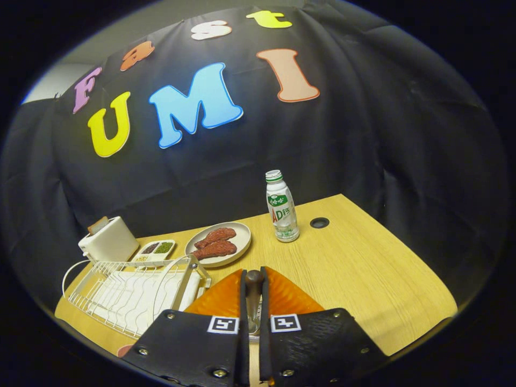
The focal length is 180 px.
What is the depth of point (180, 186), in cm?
58.6
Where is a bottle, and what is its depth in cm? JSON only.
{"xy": [279, 196], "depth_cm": 35.4}
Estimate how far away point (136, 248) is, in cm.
53.9
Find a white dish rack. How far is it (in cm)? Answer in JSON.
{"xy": [123, 292], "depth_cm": 30.9}
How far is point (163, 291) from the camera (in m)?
0.312
